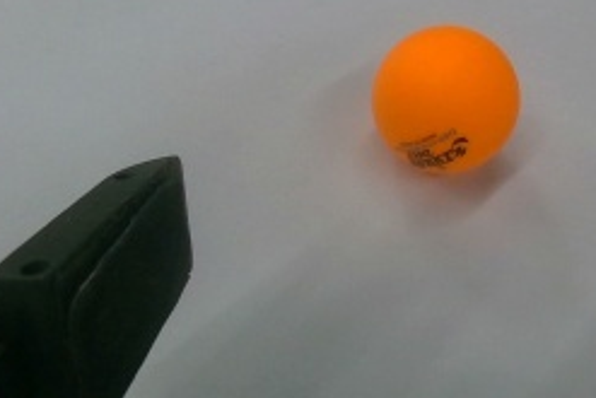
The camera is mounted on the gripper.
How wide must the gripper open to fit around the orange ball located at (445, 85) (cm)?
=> 3.8cm
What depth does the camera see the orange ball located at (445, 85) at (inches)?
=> 5.0in
